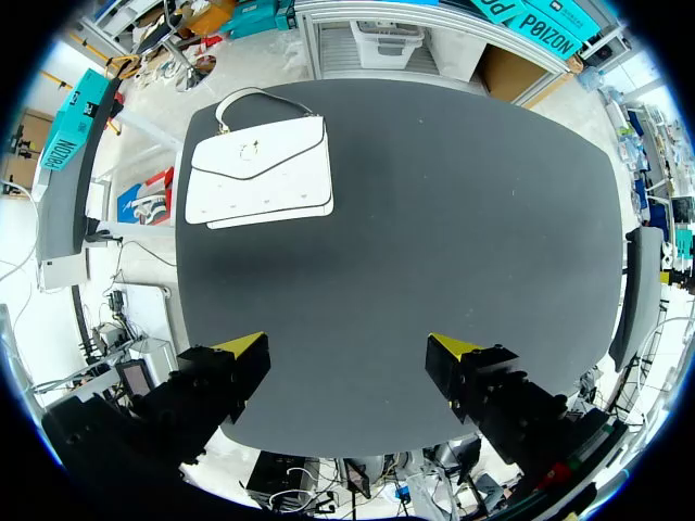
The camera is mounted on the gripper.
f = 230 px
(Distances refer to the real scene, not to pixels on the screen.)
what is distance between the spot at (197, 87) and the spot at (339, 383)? It's about 176 cm.
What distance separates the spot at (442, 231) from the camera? It's 31 cm away.
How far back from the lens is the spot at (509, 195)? Depth: 31 cm.
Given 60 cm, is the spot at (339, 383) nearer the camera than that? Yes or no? Yes
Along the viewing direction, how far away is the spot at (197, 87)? Around 95 cm.
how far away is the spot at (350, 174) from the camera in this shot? Approximately 31 cm.
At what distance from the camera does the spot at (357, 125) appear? 31 cm, roughly.
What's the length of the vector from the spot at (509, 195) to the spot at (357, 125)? That's roughly 28 cm.
